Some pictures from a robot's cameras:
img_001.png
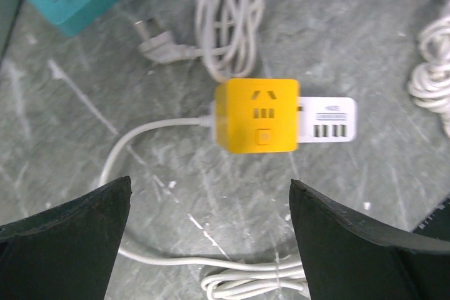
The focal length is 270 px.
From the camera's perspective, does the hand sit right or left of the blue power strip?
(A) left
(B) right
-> (B)
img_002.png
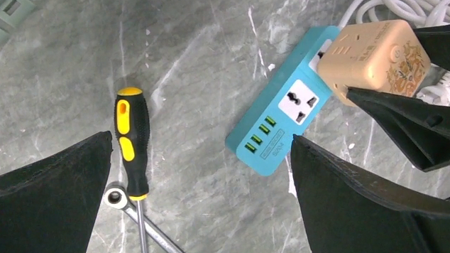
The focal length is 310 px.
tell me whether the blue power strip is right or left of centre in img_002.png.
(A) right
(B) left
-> (A)
